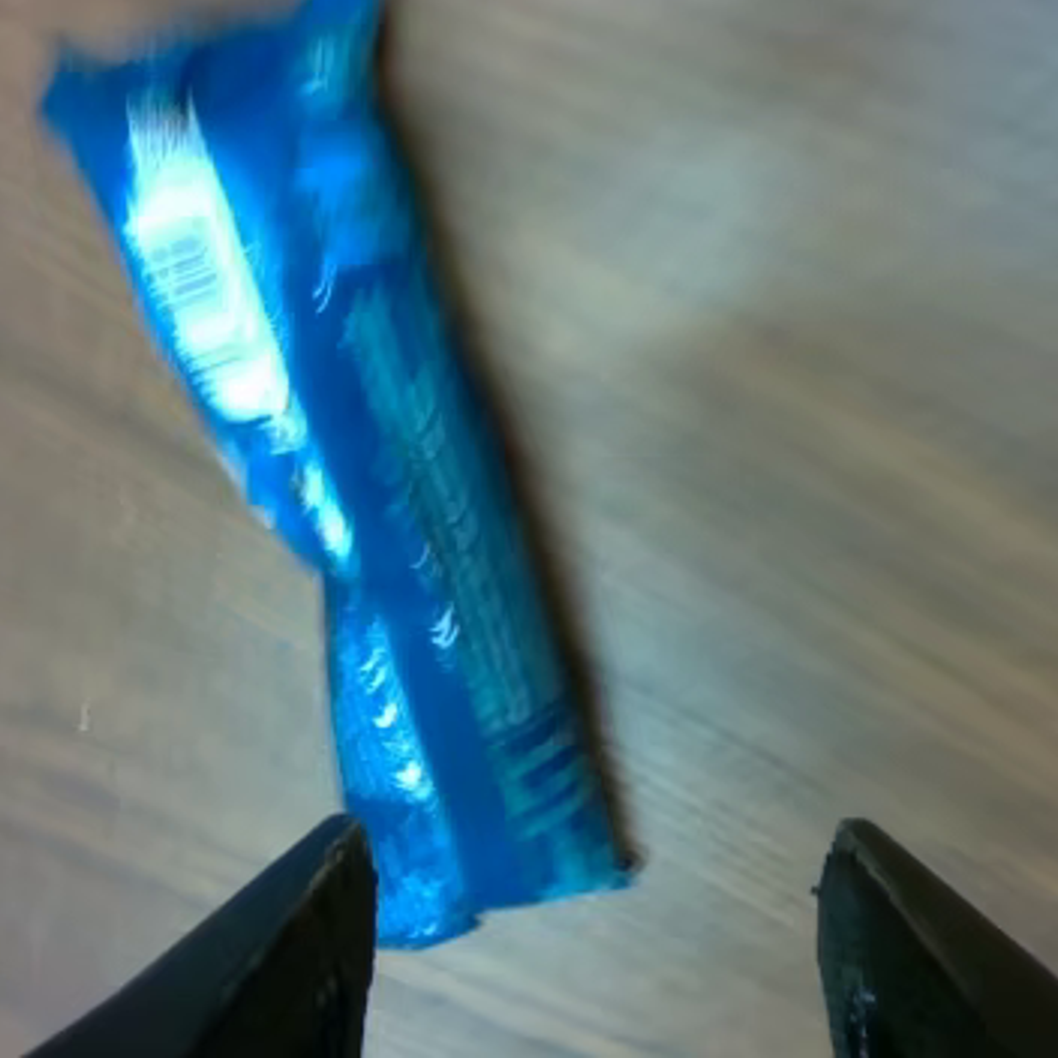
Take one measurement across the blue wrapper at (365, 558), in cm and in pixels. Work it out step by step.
Actual size ~ 17.8 cm
Endpoints: (205, 35), (475, 917)
Size in pixels = sqrt((475 - 205)**2 + (917 - 35)**2) = 922 px
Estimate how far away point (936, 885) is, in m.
0.078
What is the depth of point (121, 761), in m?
0.250
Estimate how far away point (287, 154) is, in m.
0.166
